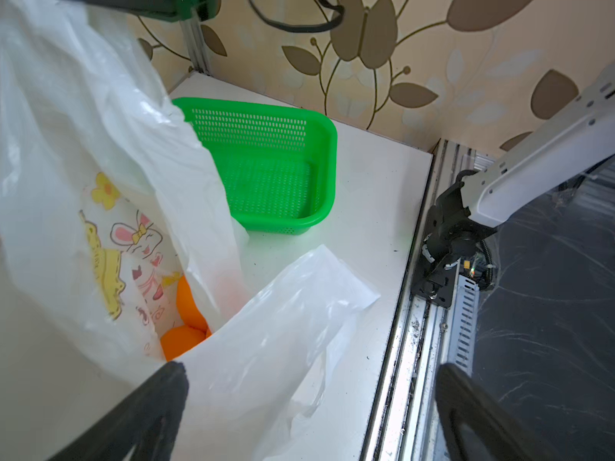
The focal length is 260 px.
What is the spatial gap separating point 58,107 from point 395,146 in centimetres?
61.4

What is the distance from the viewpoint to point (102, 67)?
0.542 ft

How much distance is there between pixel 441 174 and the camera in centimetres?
59.9

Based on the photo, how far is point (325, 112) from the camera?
0.75 m

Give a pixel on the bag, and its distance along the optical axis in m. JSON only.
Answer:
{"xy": [103, 159], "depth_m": 0.194}

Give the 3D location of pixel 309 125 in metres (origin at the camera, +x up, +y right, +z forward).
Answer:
(0.210, 0.005, 0.544)

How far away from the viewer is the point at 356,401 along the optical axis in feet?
1.25

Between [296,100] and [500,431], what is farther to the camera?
[296,100]

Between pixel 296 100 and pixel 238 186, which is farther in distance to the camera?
pixel 296 100

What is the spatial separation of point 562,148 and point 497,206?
8.9cm

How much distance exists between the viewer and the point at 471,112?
1.908ft

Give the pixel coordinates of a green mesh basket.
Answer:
[264, 168]

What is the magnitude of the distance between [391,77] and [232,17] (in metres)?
0.43

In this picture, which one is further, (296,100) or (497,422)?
(296,100)

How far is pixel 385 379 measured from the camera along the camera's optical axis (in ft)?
1.30

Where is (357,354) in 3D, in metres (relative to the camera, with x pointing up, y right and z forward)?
(-0.187, 0.081, 0.411)

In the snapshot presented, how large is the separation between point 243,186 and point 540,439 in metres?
0.63

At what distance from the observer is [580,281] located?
18.85 inches

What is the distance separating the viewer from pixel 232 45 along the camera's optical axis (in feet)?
2.34
